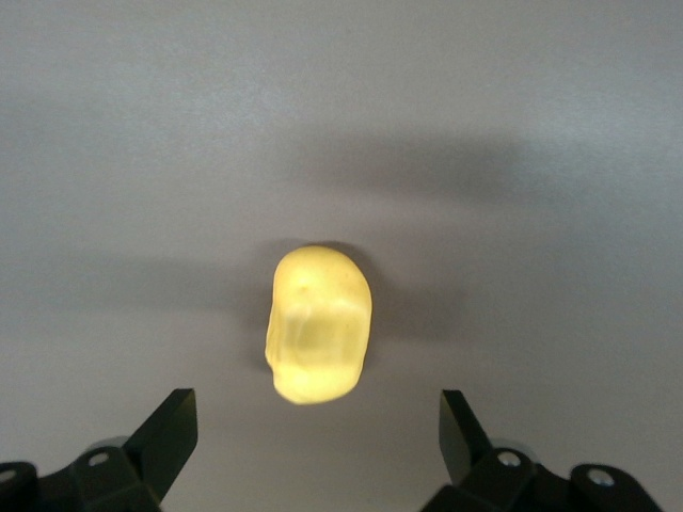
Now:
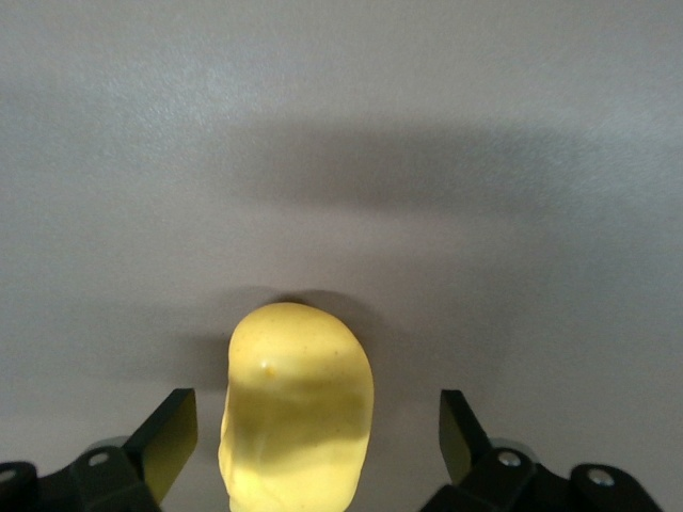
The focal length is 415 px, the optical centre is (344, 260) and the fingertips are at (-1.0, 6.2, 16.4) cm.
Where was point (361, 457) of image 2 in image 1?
[363, 355]
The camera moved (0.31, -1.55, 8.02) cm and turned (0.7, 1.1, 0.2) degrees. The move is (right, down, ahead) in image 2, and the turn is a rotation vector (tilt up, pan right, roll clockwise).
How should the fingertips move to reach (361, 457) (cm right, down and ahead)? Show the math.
Match in image 1: (363, 355)
Lens distortion: small
With the camera's turn undone = (363, 355) rotated by (-0.7, -1.1, -0.2) degrees = (355, 360)
Parallax in y = 360 - 457 = -97 px
Pixels from centre = 360 - 260 = 100 px
Depth = (focal length · move down - pixels from centre · move ahead) / parallax = (415 · (-1.55) - 100 · 8.02) / (-97) = (-643.25 - 802) / (-97) = -1445.25 / (-97) = 14.9 cm
Right of the camera = (x - centre x) · depth / focal length = (361 - 344) · 14.9 / 415 = 0.6 cm
Down from the camera = (y - centre y) · depth / focal length = (457 - 260) · 14.9 / 415 = 7.1 cm
Offset = (right, down, depth) - fingertips = (0.6, 7.1, 14.9) - (-1.0, 6.2, 16.4) = (1.6, 0.9, -1.5) cm
Between the fingers? yes
